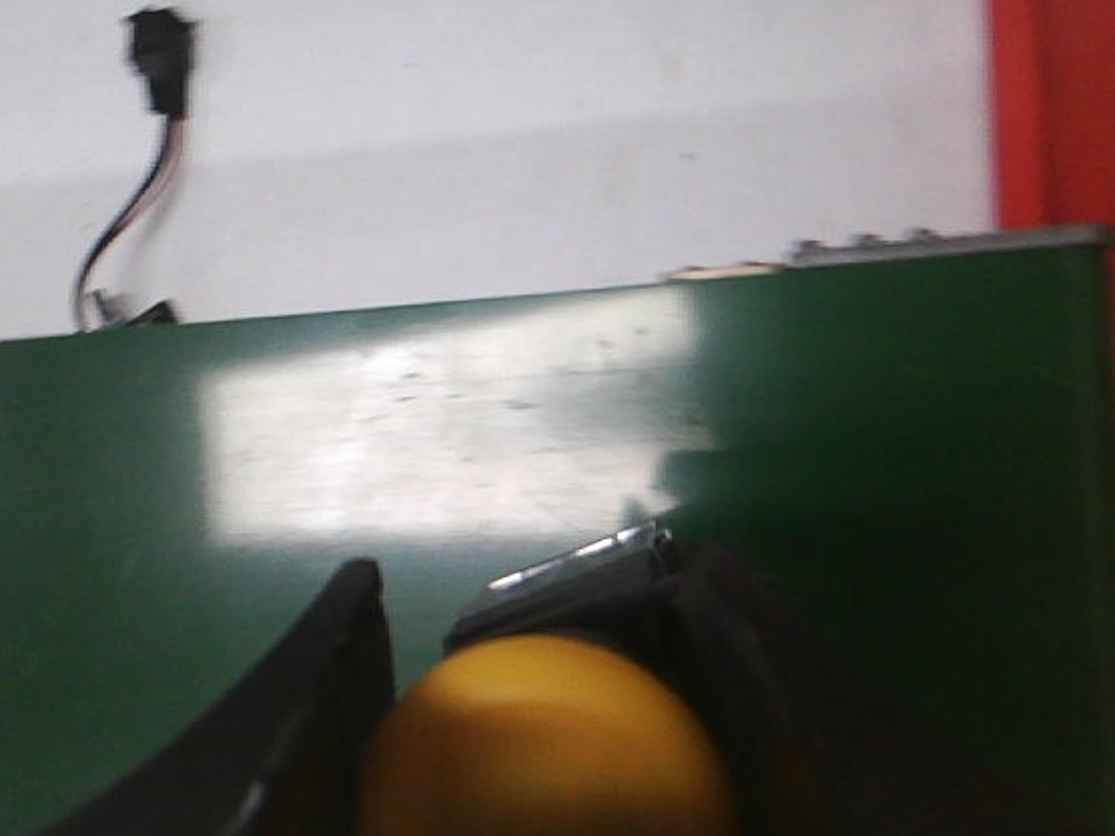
[request] Give an estimate of the overall length of the connector seen at x=159, y=33. I need it in centimetres. Format: JSON
[reply] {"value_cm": 4}
[request] Let me know the depth of the connector seen at x=159, y=33. I need it in centimetres. Format: JSON
[reply] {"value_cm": 36}
